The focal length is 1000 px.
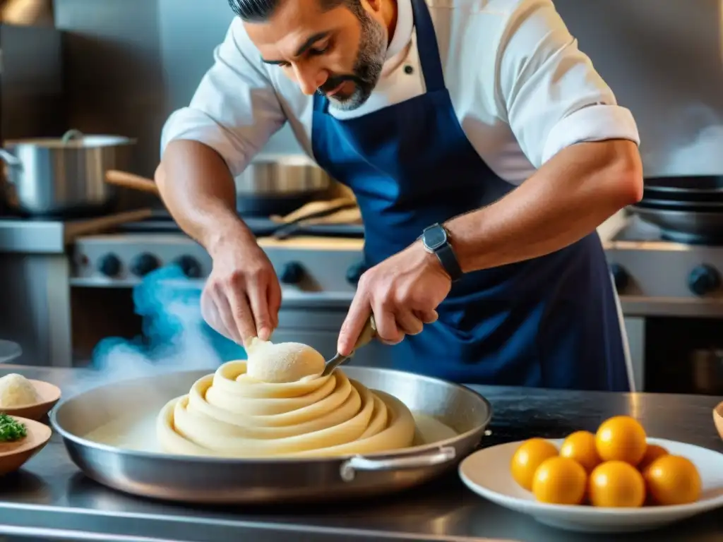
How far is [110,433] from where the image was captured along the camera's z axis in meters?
1.44

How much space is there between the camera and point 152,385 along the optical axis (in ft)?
5.26

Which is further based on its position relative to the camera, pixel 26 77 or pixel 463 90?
pixel 26 77

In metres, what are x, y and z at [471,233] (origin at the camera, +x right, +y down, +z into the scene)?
(0.18, -0.06, 1.60)

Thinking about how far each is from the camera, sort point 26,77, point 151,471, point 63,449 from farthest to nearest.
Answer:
point 26,77 > point 63,449 > point 151,471

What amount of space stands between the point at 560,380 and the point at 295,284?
107 cm

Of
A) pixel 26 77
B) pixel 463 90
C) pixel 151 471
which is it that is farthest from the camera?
pixel 26 77

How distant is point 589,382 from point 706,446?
2.39 feet

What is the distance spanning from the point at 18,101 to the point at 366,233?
1.87m

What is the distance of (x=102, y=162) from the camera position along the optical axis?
10.9 ft

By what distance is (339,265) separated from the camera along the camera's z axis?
2955 millimetres

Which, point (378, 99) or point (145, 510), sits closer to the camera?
point (145, 510)

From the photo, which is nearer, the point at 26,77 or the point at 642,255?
the point at 642,255

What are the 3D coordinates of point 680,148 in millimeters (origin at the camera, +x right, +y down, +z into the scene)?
(1052, -404, 3289)

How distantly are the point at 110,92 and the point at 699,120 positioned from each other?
2140 millimetres

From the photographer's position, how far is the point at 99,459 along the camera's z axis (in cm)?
120

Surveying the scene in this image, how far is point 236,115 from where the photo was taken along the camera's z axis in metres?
2.18

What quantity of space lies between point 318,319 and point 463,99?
1185 mm

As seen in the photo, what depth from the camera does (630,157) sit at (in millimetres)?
1642

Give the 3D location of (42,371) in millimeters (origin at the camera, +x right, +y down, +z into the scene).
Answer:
(-611, 192, 1906)

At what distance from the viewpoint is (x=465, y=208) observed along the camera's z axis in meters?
2.12

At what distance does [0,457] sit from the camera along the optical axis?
124 cm

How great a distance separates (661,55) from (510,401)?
2009mm
